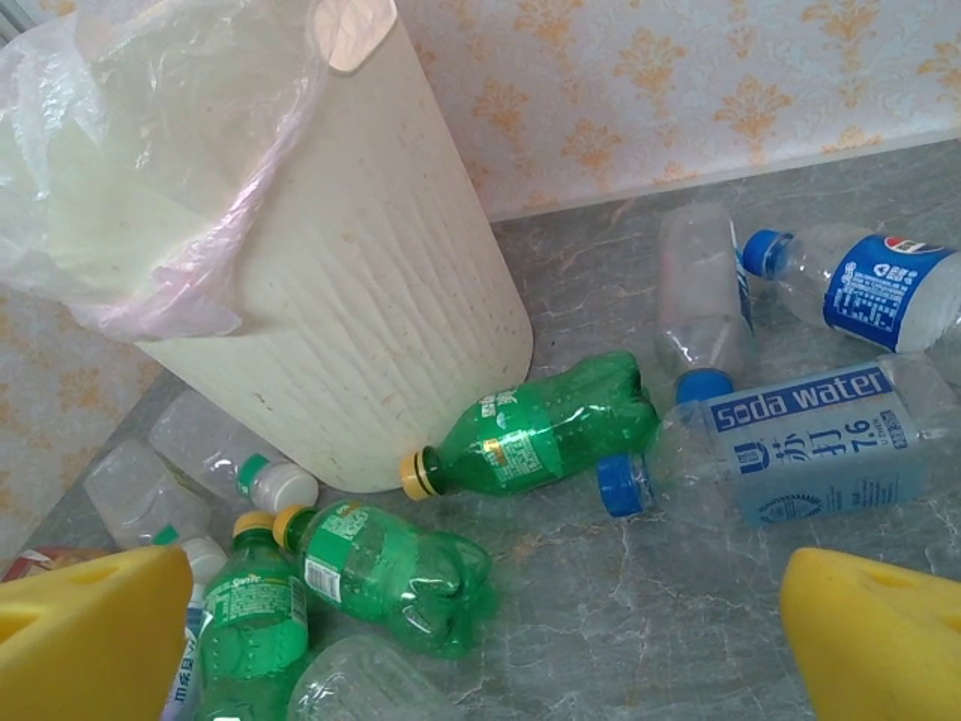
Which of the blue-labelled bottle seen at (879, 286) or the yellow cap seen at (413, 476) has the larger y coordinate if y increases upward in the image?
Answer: the blue-labelled bottle
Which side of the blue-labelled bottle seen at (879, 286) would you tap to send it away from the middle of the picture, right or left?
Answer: left
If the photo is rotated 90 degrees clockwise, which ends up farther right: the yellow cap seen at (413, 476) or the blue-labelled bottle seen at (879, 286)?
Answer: the blue-labelled bottle
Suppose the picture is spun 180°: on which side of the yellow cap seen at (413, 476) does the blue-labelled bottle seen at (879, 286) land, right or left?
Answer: left
